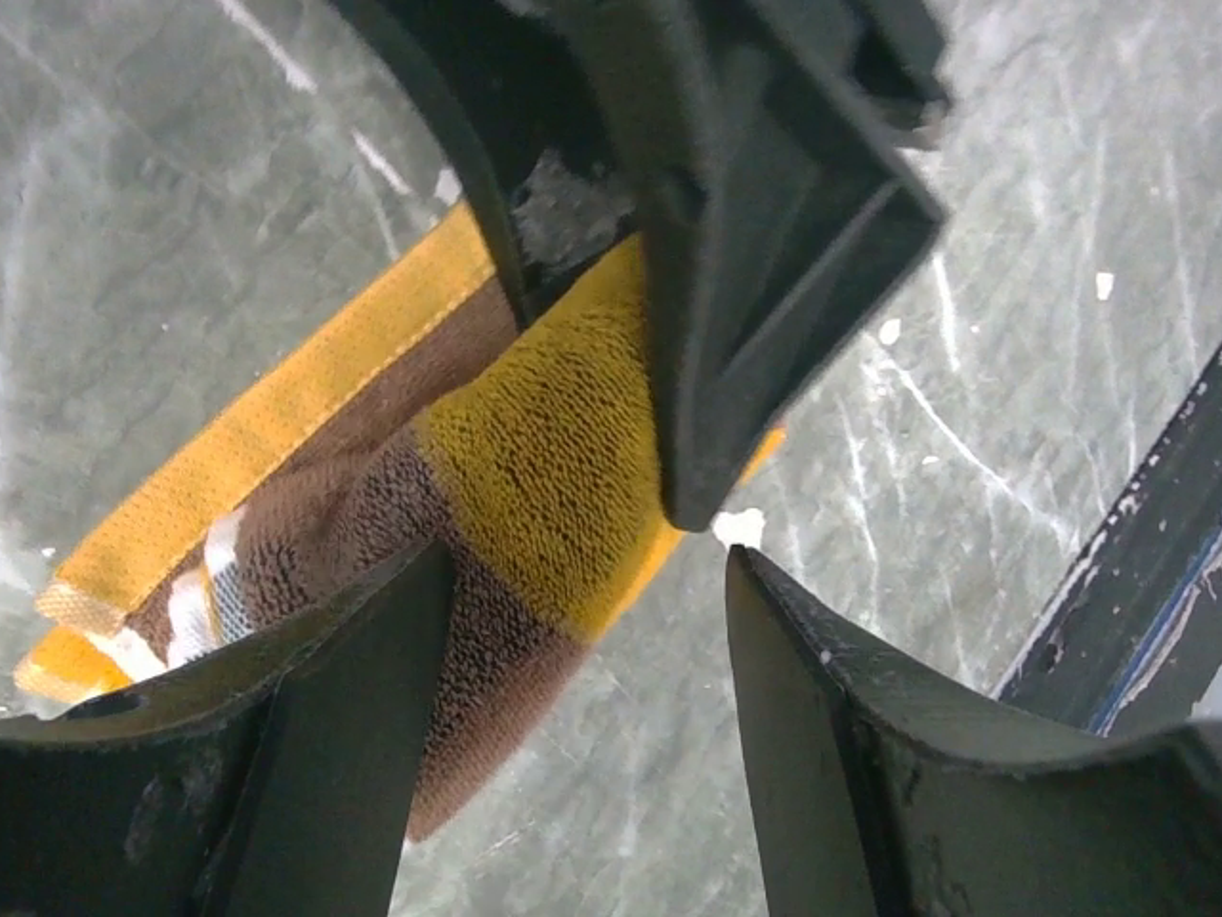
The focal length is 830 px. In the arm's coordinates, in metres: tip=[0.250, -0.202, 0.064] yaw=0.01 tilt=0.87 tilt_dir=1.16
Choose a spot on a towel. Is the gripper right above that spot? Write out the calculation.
Towel: pixel (443, 428)
Going straight down, the gripper lands at: (579, 557)
Gap right in the image: about -0.021 m
Gap up in the image: about 0.023 m
Image right, in the arm's axes = (cos(yaw), sin(yaw)) = (cos(0.01), sin(0.01)) = (1.000, 0.010)
Image up, in the arm's axes = (-sin(yaw), cos(yaw)) = (-0.010, 1.000)
Move = gap right * image right + gap up * image up = -0.021 * (1.000, 0.010) + 0.023 * (-0.010, 1.000) = (-0.021, 0.023) m
Goal = tip + move = (0.250, -0.202) + (-0.021, 0.023) = (0.229, -0.179) m
Length of the move = sqrt((-0.021)^2 + 0.023^2) = 0.031 m
Lined up (within 0.02 m)? 0.031 >= 0.02, so no
